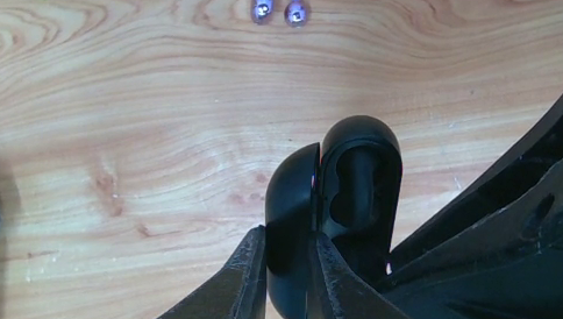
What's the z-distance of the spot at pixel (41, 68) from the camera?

Roughly 29.0 centimeters from the viewpoint.

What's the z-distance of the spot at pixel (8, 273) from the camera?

Roughly 31.5 centimeters from the viewpoint.

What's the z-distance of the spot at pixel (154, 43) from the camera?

Roughly 28.1 centimeters from the viewpoint.

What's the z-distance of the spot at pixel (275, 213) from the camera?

Roughly 13.5 centimeters from the viewpoint.

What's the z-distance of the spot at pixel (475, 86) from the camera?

Roughly 26.5 centimeters from the viewpoint.

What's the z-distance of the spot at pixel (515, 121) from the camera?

Roughly 26.6 centimeters from the viewpoint.

